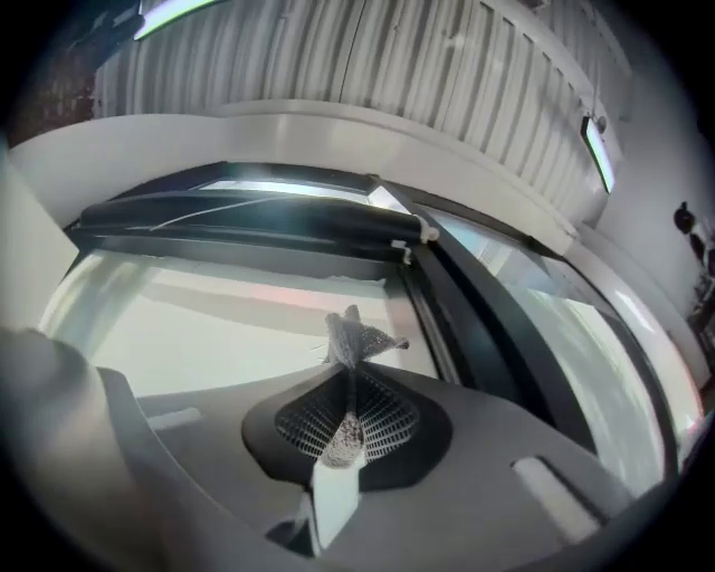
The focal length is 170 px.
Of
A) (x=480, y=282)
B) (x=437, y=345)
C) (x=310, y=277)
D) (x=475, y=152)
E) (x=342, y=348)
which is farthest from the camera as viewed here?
(x=475, y=152)

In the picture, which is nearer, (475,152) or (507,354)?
(507,354)

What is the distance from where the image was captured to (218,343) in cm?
15.6

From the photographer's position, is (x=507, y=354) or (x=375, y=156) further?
(x=375, y=156)

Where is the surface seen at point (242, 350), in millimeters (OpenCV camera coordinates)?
(-125, 73, 160)

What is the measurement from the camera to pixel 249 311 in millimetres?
198

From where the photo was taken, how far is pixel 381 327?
0.22 metres

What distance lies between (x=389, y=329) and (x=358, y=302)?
60mm

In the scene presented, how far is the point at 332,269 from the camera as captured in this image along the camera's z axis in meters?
0.25

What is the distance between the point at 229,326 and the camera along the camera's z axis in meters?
0.17

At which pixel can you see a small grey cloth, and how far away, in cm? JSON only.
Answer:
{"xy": [355, 336], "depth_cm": 10.7}

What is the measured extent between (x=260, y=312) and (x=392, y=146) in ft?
3.75

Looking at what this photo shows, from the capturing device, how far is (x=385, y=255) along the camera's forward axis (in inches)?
8.55

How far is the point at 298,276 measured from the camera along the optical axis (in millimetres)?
262

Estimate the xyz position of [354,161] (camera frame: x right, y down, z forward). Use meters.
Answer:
(-0.011, -0.748, 0.899)

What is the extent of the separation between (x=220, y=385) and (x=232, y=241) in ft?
0.55

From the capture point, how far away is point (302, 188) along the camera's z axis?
81.1 centimetres

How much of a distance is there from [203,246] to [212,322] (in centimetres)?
10.8
